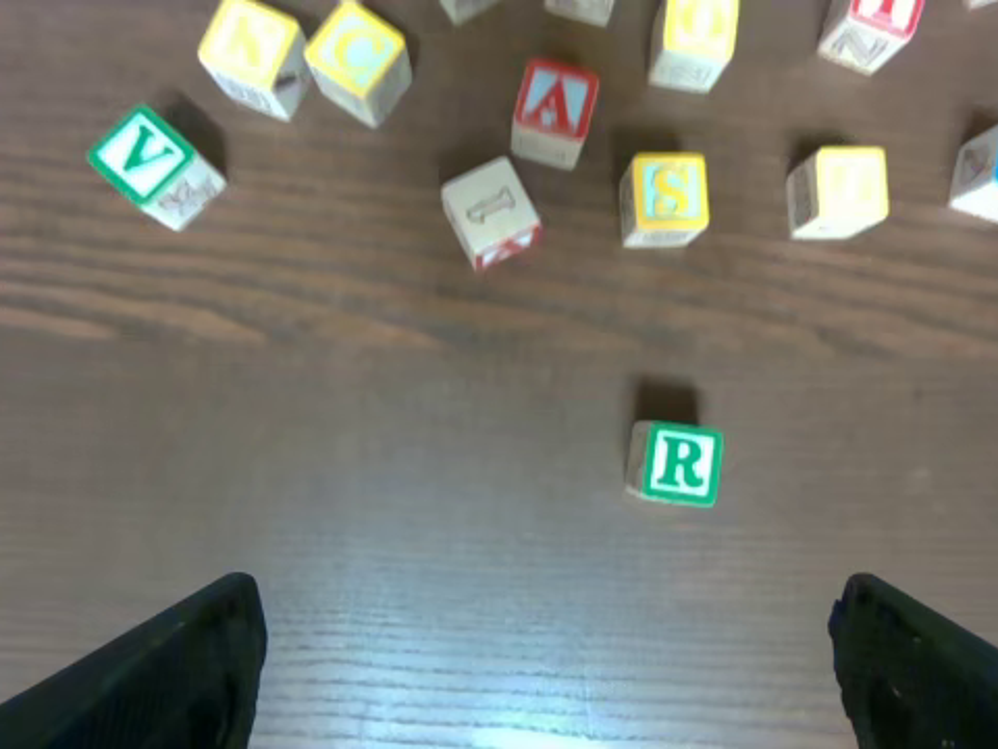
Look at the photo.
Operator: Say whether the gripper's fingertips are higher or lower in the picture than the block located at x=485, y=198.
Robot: Lower
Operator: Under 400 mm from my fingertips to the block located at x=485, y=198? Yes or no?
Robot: Yes
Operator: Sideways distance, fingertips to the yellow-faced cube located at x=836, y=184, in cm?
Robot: 12.0 cm right
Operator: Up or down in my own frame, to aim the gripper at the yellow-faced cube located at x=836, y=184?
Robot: Up
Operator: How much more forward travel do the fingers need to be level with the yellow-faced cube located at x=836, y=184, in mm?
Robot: 211 mm
